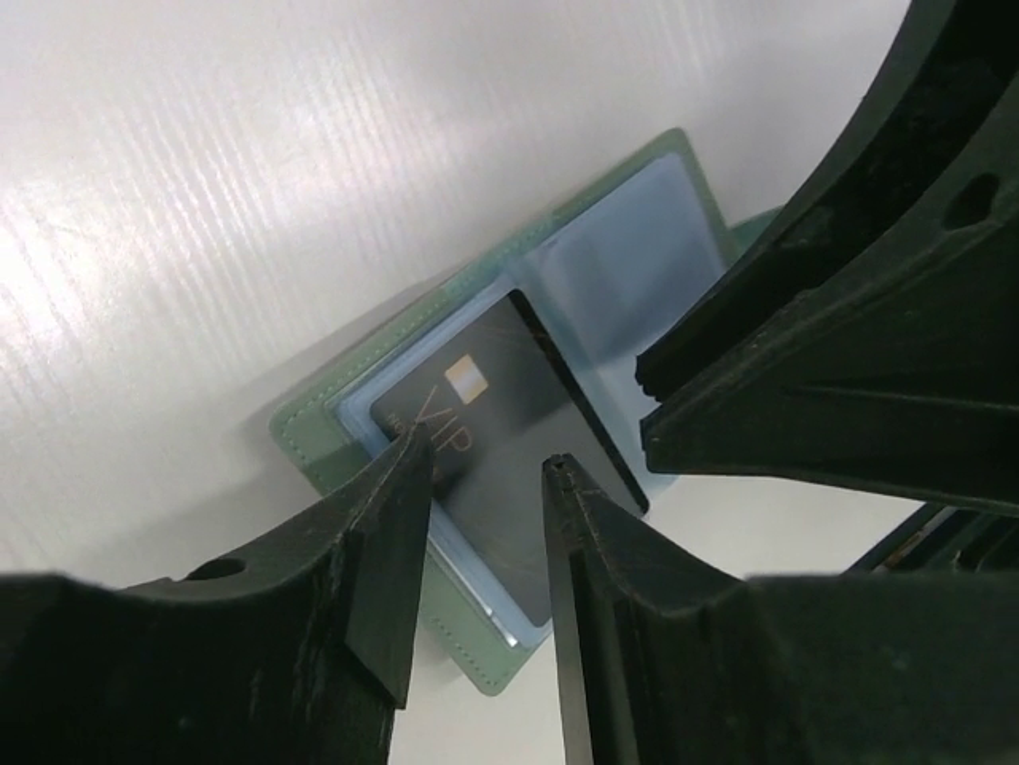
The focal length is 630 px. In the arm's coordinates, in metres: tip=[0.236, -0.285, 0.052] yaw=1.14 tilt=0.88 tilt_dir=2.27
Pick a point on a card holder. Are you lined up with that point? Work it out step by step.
Card holder: pixel (306, 426)
Going straight down, the gripper lands at: (456, 453)
Offset right in the picture ≈ -0.036 m
Offset up in the picture ≈ 0.009 m
Picture right, in the arm's axes = (cos(yaw), sin(yaw)) = (cos(1.14), sin(1.14)) = (0.418, 0.909)
Picture up, in the arm's axes = (-sin(yaw), cos(yaw)) = (-0.909, 0.418)
Move = offset right * picture right + offset up * picture up = -0.036 * (0.418, 0.909) + 0.009 * (-0.909, 0.418) = (-0.023, -0.029) m
Target = tip + move = (0.236, -0.285) + (-0.023, -0.029) = (0.213, -0.314) m
Length of the move = sqrt((-0.023)^2 + (-0.029)^2) = 0.037 m
Lined up (within 0.02 m)? 0.037 >= 0.02, so no
